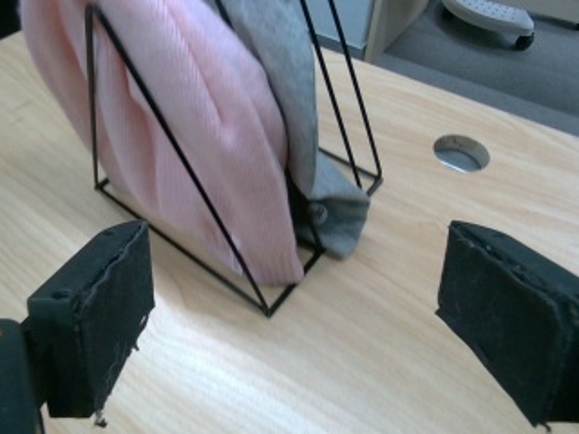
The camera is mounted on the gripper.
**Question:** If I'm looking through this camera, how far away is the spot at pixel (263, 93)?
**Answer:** Roughly 0.197 metres.

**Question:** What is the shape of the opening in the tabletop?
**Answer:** The opening in the tabletop is round.

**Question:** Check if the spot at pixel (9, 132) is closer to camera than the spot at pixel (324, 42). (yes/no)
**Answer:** Yes

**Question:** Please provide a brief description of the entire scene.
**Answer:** Pink and grey fabric items are held in a black wire rack on a light wood-grain tabletop. Two dark gripper fingers with worn edges extend into view from the left and right. A grey floor and part of a wheeled base are visible in the background.

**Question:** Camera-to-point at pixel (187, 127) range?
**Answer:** 0.183 metres, roughly.

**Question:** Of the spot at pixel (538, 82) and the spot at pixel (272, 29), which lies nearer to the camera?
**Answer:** It looks like the spot at pixel (272, 29) is nearer.

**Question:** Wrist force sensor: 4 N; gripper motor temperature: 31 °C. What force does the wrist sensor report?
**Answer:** 4 N

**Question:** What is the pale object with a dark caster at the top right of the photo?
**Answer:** Part of a wheeled chair base

